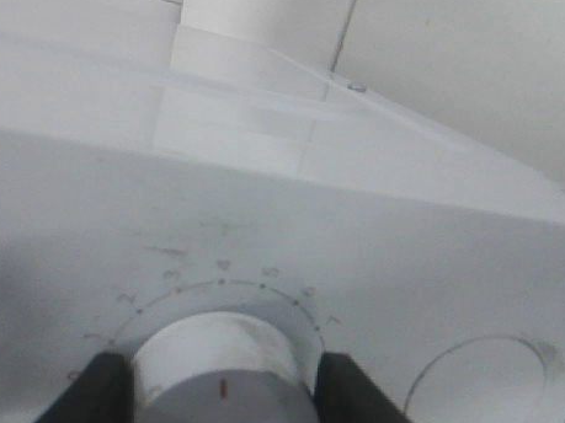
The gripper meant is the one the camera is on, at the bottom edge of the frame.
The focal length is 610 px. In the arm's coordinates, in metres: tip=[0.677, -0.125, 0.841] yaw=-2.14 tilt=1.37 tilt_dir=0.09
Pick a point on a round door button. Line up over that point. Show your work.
Round door button: at (475, 397)
Spot straight below the gripper: (219, 405)
Gap right in the image ≈ 0.006 m
Gap up in the image ≈ 0.005 m
Image right, in the arm's axes = (cos(yaw), sin(yaw)) = (cos(-2.14), sin(-2.14)) = (-0.539, -0.842)
Image up, in the arm's axes = (-sin(yaw), cos(yaw)) = (0.842, -0.539)
Move = gap right * image right + gap up * image up = 0.006 * (-0.539, -0.842) + 0.005 * (0.842, -0.539) = (0.001, -0.008) m
Goal = tip + move = (0.677, -0.125) + (0.001, -0.008) = (0.678, -0.133) m
Distance to move = sqrt(0.001^2 + (-0.008)^2) = 0.008 m
Lined up before the move (within 0.02 m)? 0.008 < 0.02, so yes
